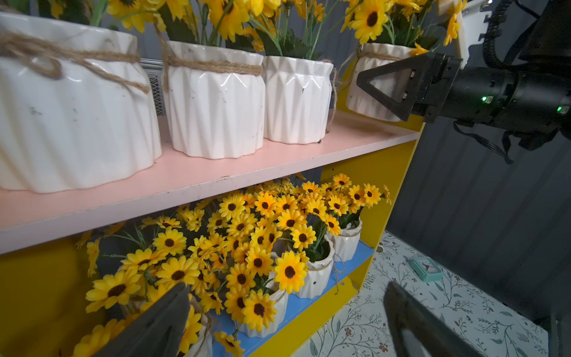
In an upside-down mirrored copy of this picture, flipped only top to bottom, which half holds the part of the end sunflower pot at <80, 127>: left or right? Answer in JSON.
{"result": "left"}
Where would you grab the end sunflower pot at <80, 127>, its right or left side, to pull it in toward the middle of the image? Answer in JSON.
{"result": "right"}
